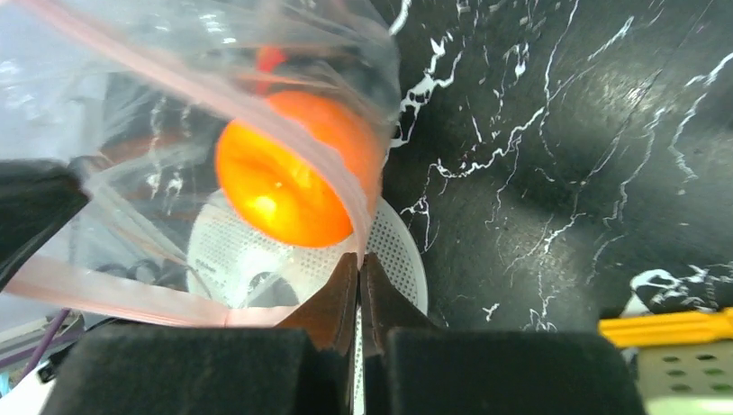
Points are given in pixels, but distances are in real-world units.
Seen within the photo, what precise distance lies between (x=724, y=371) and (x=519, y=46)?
0.650ft

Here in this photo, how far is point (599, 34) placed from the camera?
22.0 cm

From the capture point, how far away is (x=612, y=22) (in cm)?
21.6

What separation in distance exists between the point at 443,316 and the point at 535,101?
0.539 ft

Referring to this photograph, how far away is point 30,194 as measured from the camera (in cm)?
11.8

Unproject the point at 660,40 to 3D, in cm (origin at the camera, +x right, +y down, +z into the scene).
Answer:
(15.6, -8.8, 20.7)

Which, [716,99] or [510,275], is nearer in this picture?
[716,99]

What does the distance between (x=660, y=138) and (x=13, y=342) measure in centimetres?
80.2

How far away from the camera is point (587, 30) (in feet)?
0.73

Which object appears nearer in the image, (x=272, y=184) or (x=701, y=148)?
(x=272, y=184)

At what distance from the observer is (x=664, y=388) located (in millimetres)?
173

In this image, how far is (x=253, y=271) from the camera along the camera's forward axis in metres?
0.30

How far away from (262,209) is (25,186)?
0.273 ft

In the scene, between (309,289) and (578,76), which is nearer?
(578,76)

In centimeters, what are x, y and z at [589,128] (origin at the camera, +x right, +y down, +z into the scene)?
(13.1, -4.7, 22.9)

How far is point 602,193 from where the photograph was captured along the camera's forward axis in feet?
0.76

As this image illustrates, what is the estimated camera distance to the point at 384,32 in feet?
0.93
